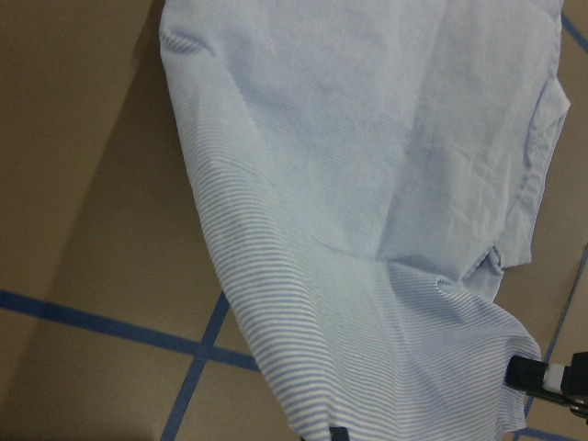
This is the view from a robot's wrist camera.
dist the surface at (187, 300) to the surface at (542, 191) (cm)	38.8
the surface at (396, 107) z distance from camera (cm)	34.7
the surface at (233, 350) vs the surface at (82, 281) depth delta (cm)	4.9
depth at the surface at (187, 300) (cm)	29.8
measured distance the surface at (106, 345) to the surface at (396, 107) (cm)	27.8
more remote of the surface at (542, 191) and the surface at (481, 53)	surface at (542, 191)
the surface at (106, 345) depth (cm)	27.5
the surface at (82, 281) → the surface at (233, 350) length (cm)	11.6
